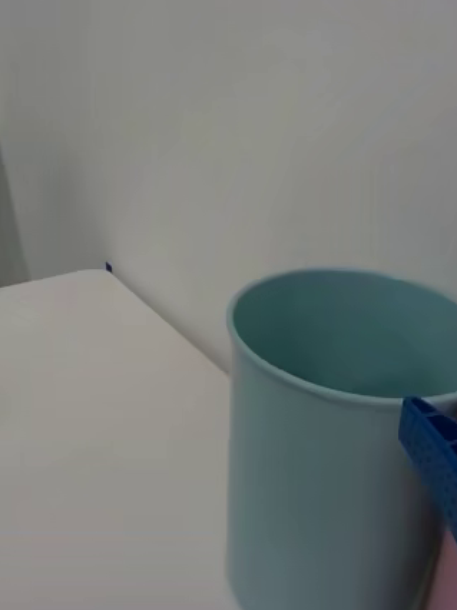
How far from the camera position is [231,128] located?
0.576 meters

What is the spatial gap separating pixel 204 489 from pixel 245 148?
0.331 metres

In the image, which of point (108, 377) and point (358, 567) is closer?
point (358, 567)

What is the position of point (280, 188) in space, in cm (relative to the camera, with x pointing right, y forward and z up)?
(4.9, 53.6, 11.2)

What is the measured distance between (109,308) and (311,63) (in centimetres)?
47.8

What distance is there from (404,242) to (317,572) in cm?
23.7

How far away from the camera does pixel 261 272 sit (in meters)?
0.597

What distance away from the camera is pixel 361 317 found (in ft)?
1.426

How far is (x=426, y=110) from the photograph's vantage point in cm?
38.9

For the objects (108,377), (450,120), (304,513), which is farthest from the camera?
(108,377)

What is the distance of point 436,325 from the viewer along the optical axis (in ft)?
1.323

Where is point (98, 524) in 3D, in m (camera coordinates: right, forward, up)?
(-0.111, 0.482, -0.185)

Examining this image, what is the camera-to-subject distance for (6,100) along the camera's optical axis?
1290 millimetres

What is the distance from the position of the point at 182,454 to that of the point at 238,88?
0.367 m

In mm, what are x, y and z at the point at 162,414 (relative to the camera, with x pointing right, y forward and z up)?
(-72, 615, -117)

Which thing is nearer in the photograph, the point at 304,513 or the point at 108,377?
the point at 304,513

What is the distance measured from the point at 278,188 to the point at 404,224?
0.479 feet

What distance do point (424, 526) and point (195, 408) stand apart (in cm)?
32.2

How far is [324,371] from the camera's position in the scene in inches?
17.92

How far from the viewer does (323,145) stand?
1.568 ft

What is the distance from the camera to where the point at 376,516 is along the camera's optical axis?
0.327m

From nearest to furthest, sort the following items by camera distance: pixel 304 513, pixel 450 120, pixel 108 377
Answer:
pixel 304 513 < pixel 450 120 < pixel 108 377

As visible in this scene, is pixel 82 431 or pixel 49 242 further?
pixel 49 242
